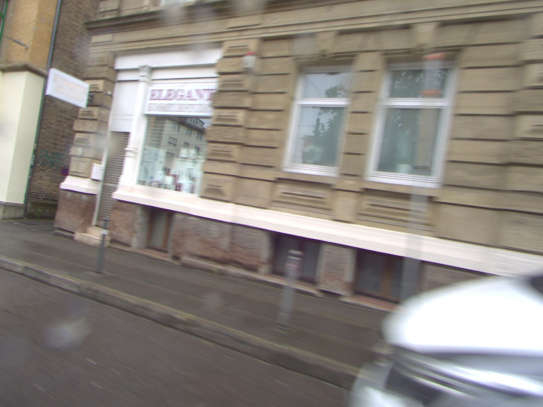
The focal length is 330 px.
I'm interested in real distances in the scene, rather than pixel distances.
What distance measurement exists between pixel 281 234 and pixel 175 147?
471cm

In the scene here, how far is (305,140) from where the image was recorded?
672 cm

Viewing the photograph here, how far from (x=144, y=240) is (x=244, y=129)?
3.68 metres

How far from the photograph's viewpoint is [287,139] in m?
6.61

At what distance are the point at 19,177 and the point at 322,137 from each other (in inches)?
391

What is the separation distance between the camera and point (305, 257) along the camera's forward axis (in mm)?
6383

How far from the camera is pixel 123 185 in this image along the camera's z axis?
810 cm

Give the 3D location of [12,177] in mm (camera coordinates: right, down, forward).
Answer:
(-8135, -779, 10419)

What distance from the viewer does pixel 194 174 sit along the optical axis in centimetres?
794

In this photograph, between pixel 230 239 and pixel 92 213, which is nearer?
pixel 230 239

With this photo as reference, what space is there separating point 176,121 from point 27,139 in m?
5.28

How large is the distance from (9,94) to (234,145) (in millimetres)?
8952

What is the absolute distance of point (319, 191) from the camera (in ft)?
19.8

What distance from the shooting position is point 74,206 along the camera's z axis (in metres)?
8.56

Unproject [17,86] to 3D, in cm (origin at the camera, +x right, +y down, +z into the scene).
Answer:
(-806, -357, 1058)

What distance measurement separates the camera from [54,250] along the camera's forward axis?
22.8 ft

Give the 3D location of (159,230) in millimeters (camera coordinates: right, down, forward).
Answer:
(-2708, 634, 8015)

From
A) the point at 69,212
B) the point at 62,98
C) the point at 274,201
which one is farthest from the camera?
the point at 69,212

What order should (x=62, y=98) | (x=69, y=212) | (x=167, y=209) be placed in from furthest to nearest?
(x=69, y=212) > (x=62, y=98) > (x=167, y=209)

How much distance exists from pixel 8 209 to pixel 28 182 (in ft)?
3.34

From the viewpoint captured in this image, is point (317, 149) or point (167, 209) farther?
point (167, 209)

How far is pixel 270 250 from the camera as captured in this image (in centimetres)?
651

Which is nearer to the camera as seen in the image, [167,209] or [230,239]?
[230,239]
